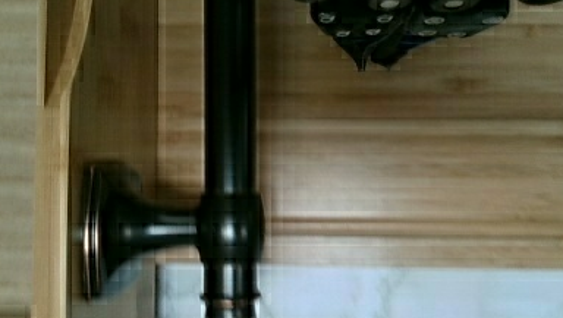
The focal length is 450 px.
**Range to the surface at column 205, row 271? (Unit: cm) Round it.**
Around 18 centimeters.

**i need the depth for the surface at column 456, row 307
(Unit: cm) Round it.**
Around 25 centimeters.

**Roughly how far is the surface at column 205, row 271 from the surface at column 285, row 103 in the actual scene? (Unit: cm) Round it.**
Around 10 centimeters.

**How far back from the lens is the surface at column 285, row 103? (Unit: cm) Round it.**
Around 25 centimeters.

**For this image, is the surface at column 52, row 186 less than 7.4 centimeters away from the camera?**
No.

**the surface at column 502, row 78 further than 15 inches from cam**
No.

